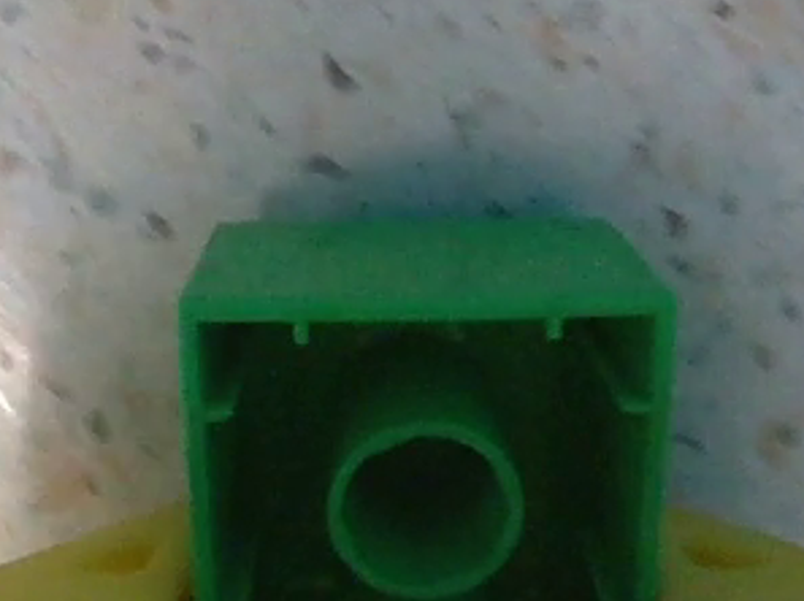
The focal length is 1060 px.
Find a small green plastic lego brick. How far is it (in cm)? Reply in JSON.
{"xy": [429, 407], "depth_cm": 7.5}
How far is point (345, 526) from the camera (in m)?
0.071
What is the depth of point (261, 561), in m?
0.090
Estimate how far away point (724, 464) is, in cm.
9.5
